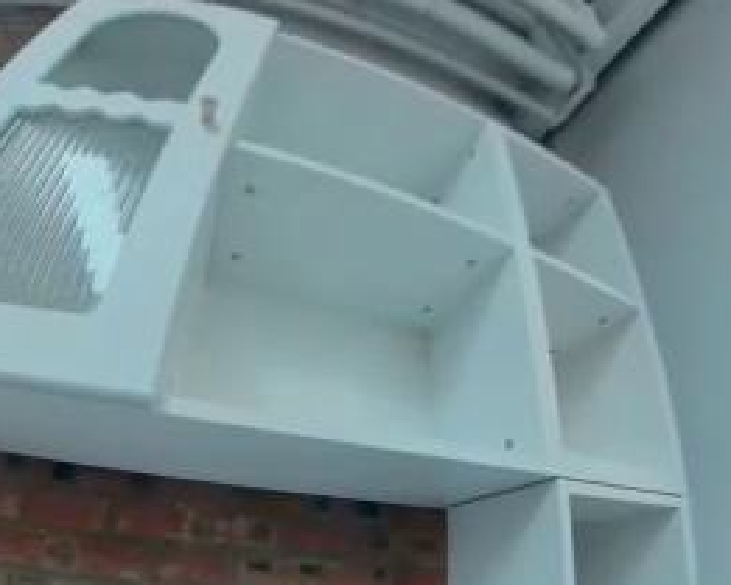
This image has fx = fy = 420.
What's the camera's distance to pixel (37, 404)?
Answer:
0.276 meters
What's the camera's distance to pixel (163, 202)?
Answer:
0.370 meters
What's the camera's distance to pixel (628, 104)?
Answer:
1.301 meters
What's the camera's distance to pixel (289, 284)?
Answer:
0.659 meters
What's the camera's distance to pixel (581, 418)?
Answer:
0.699 meters
What's the camera's distance to pixel (455, 211)?
Answer:
0.786 meters
